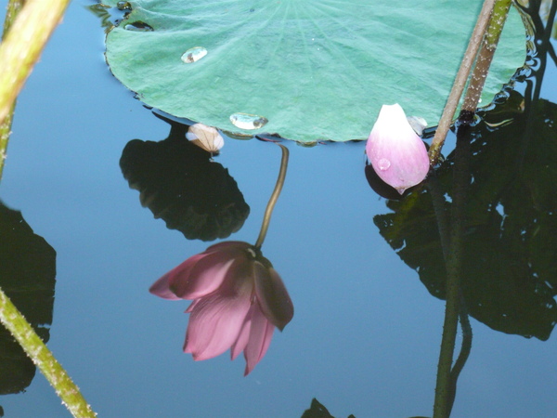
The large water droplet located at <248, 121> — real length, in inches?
That's around 1.6 inches.
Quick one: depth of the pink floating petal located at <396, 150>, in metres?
It's about 0.930 metres away.
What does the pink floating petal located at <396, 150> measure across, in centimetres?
Best guess: 5.8 centimetres.
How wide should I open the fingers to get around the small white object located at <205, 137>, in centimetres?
I'd put it at 2.6 centimetres.
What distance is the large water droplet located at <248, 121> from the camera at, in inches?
39.0 inches from the camera.
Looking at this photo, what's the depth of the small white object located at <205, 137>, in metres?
Roughly 1.023 metres.
